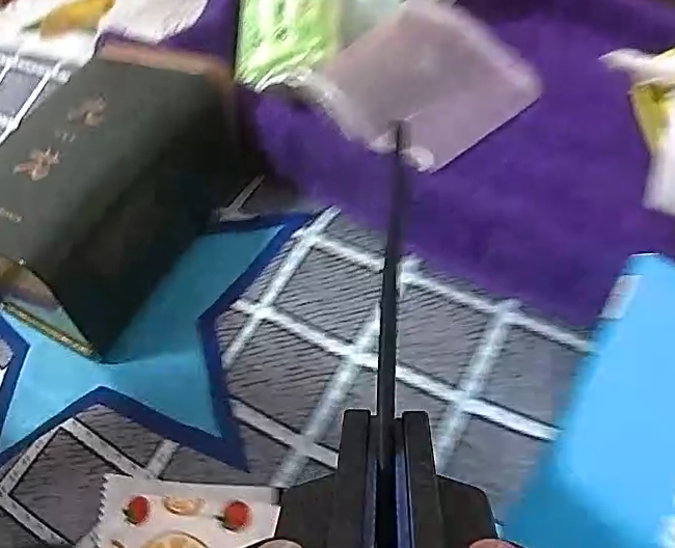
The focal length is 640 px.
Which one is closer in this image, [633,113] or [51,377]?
[51,377]

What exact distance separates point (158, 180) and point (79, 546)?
0.14m

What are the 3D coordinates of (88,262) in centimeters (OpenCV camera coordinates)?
(-8.9, -0.4, 21.8)

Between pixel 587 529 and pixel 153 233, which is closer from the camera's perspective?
pixel 587 529

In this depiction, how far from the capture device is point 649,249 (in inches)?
9.58

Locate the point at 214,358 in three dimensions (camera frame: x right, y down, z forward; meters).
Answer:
(-0.047, 0.032, 0.239)

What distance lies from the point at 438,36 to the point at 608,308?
172mm

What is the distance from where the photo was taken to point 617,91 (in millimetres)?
310

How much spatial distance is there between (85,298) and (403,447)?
155 mm

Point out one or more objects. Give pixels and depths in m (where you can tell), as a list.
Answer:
- purple towel (559, 183): 0.273 m
- clear pouch (434, 78)
- green packet (287, 16): 0.305 m

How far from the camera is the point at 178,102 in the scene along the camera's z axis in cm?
24.5

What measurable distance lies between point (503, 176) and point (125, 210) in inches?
6.38

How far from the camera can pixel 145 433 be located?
22.2 centimetres

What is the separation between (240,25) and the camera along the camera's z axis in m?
0.33

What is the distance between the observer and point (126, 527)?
0.20 meters

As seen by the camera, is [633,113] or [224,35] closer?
[633,113]

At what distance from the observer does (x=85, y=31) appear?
1.370ft

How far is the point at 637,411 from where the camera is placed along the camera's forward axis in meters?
0.15
